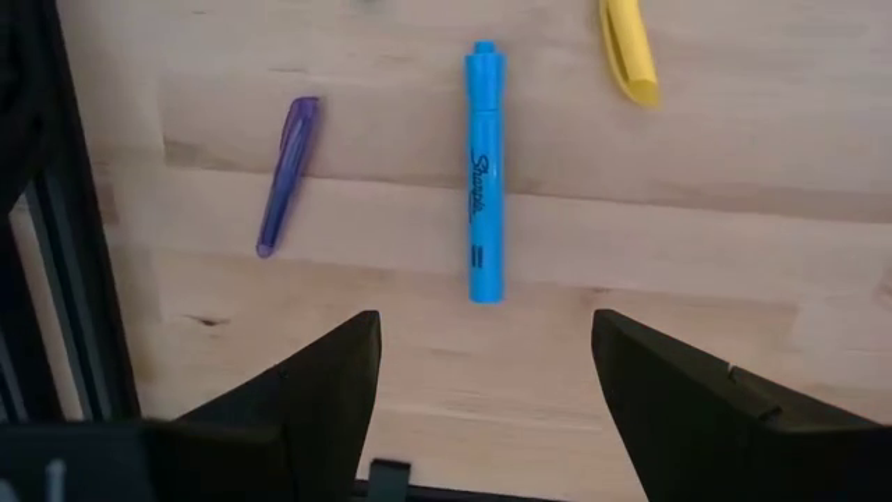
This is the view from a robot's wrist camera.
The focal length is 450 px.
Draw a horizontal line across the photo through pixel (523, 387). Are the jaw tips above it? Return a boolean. True
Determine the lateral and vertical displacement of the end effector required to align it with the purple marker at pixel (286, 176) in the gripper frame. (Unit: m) Left by 0.092 m, up by 0.016 m
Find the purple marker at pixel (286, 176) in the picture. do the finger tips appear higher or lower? Lower
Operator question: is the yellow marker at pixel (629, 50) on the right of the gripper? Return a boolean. True
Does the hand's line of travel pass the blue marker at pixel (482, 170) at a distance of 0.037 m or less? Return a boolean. True
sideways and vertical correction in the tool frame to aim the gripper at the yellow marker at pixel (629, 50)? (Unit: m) Right by 0.067 m, up by 0.072 m
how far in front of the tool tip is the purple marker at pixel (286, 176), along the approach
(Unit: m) 0.127 m
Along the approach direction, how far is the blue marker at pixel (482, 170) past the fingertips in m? 0.112 m
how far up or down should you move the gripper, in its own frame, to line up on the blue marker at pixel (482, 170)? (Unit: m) Up by 0.021 m
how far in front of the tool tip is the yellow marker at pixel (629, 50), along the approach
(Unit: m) 0.115 m
